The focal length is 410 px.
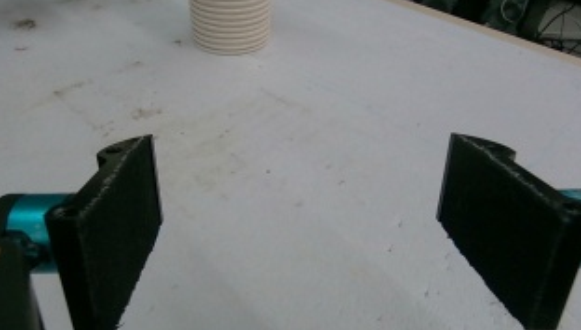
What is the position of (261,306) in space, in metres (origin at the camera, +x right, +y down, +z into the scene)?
(-0.013, 0.064, 0.179)

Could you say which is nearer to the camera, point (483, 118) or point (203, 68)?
point (483, 118)

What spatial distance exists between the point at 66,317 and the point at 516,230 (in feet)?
0.571

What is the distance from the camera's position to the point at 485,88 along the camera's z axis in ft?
1.118

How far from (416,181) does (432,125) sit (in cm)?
6.4

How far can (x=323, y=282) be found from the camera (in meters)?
0.191

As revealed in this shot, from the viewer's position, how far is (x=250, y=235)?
0.209 meters

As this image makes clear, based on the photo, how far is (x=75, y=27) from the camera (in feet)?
1.267

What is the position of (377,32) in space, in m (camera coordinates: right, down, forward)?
(0.085, -0.131, 0.412)

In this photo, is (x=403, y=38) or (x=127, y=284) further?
(x=403, y=38)

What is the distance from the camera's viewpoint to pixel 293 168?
0.251 metres

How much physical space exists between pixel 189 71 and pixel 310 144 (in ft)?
0.431

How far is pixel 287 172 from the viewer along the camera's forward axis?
0.812 feet

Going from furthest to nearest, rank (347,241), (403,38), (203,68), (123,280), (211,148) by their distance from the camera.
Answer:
1. (403,38)
2. (203,68)
3. (211,148)
4. (347,241)
5. (123,280)

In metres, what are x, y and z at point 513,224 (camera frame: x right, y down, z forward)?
(0.046, 0.012, 0.086)

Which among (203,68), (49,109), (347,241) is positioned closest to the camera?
(347,241)

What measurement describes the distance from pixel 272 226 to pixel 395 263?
6.5cm

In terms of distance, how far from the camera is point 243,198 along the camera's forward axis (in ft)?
0.750

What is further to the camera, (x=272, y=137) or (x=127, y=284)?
(x=272, y=137)

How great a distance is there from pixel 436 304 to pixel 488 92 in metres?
0.213

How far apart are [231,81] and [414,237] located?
0.190 meters

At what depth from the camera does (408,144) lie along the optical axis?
277 millimetres

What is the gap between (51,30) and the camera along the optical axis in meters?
0.376
